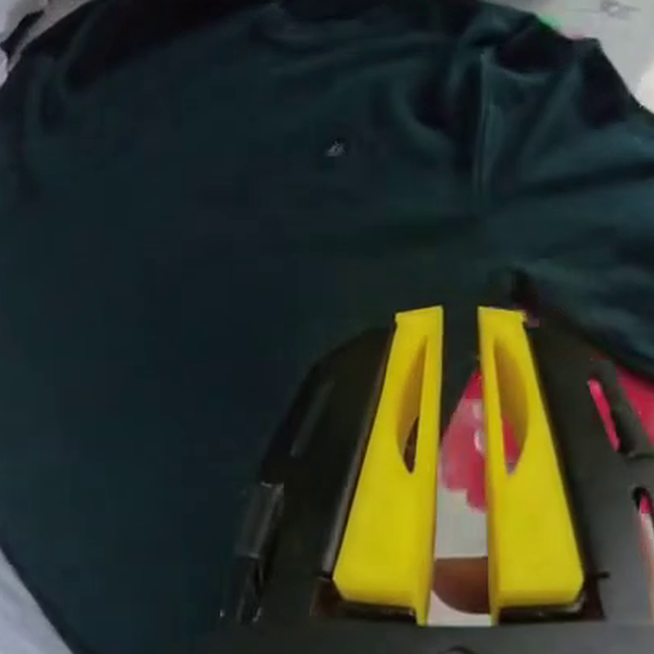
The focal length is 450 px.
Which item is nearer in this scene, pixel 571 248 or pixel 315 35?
pixel 571 248

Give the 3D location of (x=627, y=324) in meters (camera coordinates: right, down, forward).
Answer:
(0.209, -0.001, 0.267)

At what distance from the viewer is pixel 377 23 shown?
425mm

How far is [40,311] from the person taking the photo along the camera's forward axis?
0.427 metres

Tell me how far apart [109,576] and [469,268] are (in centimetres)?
39.0

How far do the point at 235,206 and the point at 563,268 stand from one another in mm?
278

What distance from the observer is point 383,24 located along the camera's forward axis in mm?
422

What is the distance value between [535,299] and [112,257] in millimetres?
377

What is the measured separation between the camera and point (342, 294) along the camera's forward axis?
336mm

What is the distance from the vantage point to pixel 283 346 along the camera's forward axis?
338 mm

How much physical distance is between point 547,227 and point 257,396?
0.830 feet

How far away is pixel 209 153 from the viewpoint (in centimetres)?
41.9

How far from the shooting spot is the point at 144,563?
330 mm

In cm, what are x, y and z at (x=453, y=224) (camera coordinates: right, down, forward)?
(9.5, -7.9, 32.8)

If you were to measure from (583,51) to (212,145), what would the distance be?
1.213 feet

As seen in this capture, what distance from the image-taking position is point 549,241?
0.982ft

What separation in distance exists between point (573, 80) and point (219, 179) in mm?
339

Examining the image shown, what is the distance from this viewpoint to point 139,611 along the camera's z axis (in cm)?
32.1

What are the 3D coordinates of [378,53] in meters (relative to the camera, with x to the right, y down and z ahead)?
(0.041, -0.278, 0.408)

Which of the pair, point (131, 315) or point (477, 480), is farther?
point (131, 315)

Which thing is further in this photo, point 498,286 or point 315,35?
point 315,35
